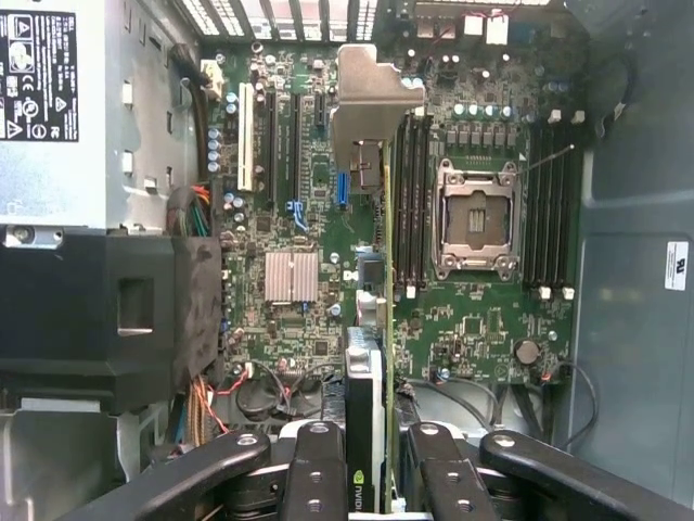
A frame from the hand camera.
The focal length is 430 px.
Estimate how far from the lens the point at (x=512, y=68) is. around 36.0 centimeters
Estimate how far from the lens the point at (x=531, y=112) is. around 36.2 centimeters
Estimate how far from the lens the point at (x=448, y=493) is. around 7.7 centimeters
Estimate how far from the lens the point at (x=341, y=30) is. around 33.4 centimeters
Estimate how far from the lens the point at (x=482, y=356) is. around 37.7 centimeters
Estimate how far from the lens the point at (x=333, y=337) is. around 37.3 centimeters
